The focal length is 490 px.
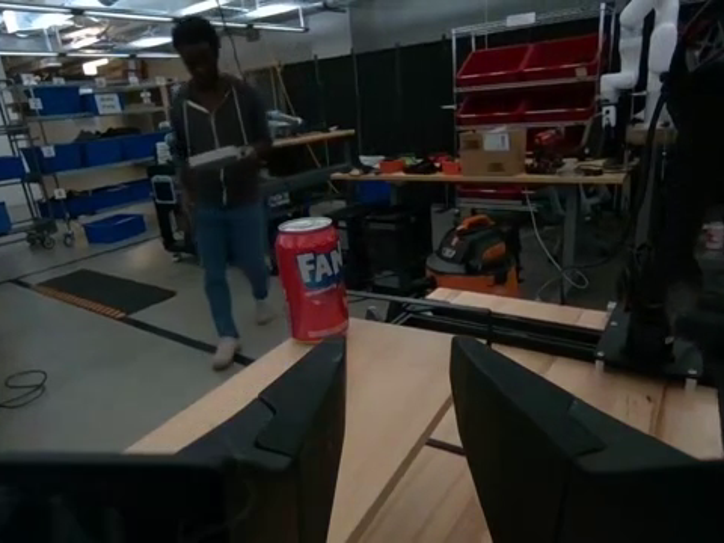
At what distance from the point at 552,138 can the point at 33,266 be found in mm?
4631

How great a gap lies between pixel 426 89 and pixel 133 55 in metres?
3.281

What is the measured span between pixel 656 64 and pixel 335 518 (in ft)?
9.066

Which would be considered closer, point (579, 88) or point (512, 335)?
point (512, 335)

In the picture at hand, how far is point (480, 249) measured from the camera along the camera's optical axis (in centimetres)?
244.2

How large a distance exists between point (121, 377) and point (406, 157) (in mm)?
2226

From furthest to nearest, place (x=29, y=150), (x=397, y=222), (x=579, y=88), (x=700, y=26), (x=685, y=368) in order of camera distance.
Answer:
(x=29, y=150)
(x=579, y=88)
(x=397, y=222)
(x=685, y=368)
(x=700, y=26)

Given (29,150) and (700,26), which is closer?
(700,26)

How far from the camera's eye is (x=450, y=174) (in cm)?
297.1

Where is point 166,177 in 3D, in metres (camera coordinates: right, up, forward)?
(-1.620, 0.782, 4.034)

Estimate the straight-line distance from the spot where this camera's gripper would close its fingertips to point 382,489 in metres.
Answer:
0.232

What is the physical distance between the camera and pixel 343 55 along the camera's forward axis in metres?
5.071

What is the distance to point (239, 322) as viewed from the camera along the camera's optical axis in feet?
9.878

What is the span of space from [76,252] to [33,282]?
32.77 inches

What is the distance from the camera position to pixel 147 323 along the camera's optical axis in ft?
10.176

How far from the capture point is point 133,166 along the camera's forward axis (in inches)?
217.58

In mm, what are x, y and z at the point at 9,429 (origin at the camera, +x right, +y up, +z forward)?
(-1560, -699, 2122)

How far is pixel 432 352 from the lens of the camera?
1.547 ft

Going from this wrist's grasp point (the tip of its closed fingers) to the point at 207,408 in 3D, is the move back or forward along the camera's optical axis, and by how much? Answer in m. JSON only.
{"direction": "forward", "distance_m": 0.299}

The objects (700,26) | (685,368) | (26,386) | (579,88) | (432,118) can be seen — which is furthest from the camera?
(432,118)

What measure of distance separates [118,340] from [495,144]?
8.235 ft

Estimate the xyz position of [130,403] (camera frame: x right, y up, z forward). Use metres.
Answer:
(-1.076, -0.614, 2.244)

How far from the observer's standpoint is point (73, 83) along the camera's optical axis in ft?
16.666

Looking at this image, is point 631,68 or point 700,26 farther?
point 631,68

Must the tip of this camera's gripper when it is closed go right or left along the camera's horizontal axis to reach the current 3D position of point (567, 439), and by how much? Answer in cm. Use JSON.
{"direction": "right", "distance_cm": 1.7}

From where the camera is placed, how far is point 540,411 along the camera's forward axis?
70mm

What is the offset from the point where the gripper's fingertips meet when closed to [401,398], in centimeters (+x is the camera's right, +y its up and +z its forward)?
(2.4, -8.5, 29.1)
